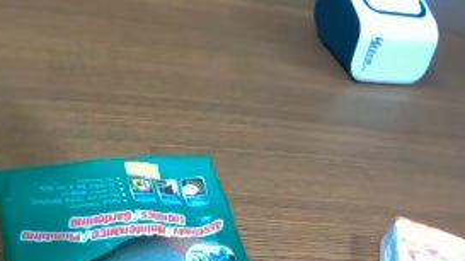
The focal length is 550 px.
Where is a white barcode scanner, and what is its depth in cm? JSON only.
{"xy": [375, 19], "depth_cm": 50.5}
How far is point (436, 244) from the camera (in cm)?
33.2
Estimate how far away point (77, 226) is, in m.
0.296
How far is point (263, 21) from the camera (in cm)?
59.6
